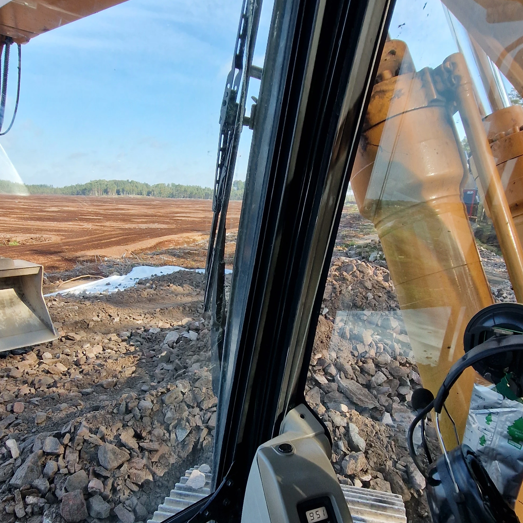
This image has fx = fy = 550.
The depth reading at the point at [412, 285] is 62.2 cm.
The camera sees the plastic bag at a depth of 49.2 cm.
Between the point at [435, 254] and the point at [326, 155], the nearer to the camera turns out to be the point at [326, 155].
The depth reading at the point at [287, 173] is 48.5 cm.
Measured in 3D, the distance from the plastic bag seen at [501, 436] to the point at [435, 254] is 20.9 cm.
